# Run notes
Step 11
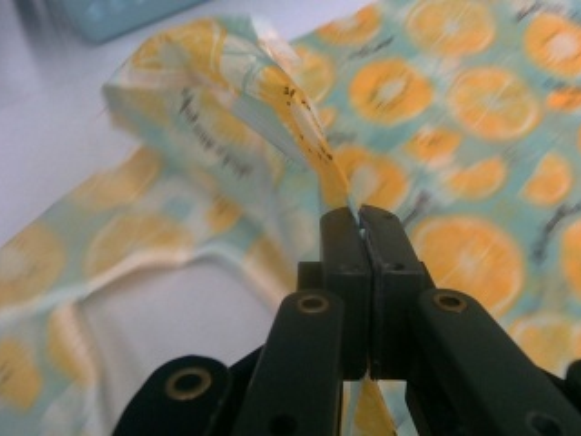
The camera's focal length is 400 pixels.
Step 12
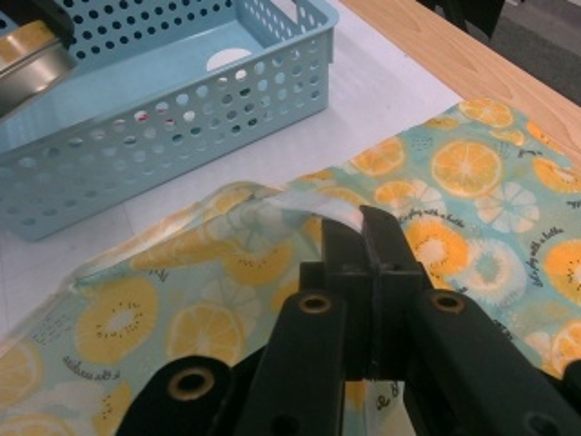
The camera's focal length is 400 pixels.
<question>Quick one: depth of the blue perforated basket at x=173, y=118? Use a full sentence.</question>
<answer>From the viewpoint of this photo, the blue perforated basket at x=173, y=118 is 28.8 cm away.</answer>
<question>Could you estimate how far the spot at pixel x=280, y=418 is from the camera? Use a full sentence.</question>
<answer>Looking through the camera, the spot at pixel x=280, y=418 is about 4.9 cm away.</answer>
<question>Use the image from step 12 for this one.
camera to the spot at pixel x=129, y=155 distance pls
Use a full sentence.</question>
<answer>The depth of the spot at pixel x=129, y=155 is 29.3 cm.</answer>
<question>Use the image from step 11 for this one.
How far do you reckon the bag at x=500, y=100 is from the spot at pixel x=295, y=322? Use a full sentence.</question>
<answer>Measured point to point, the bag at x=500, y=100 and the spot at pixel x=295, y=322 are 20.7 cm apart.</answer>
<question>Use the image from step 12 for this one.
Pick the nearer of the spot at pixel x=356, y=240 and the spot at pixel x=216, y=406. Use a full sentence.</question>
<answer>When the spot at pixel x=356, y=240 and the spot at pixel x=216, y=406 are compared by distance to the camera, the closer is the spot at pixel x=216, y=406.</answer>
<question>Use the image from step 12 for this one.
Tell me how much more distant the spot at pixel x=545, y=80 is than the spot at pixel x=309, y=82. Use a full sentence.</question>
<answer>The range offset of the spot at pixel x=545, y=80 beyond the spot at pixel x=309, y=82 is 92.6 cm.</answer>
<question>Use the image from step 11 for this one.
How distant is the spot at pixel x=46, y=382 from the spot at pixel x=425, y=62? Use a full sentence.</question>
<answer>The 3D distance between the spot at pixel x=425, y=62 and the spot at pixel x=46, y=382 comes to 25.6 cm.</answer>
